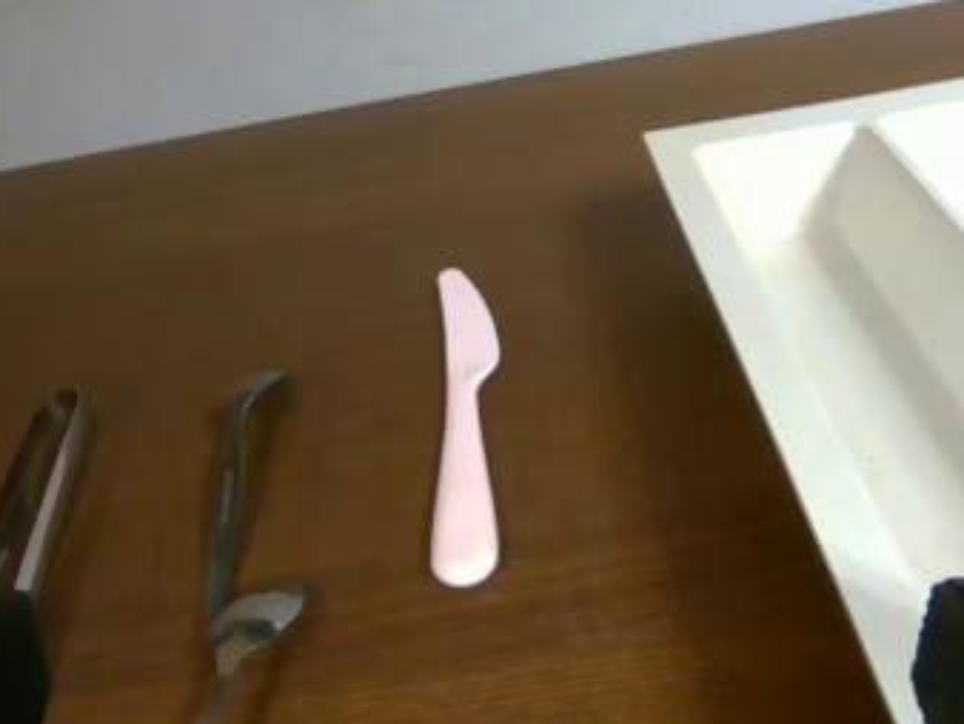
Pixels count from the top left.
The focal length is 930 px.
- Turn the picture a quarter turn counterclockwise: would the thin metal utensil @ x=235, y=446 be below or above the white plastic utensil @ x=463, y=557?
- below
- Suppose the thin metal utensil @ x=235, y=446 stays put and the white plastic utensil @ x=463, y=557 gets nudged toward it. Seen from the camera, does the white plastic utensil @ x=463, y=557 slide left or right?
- left
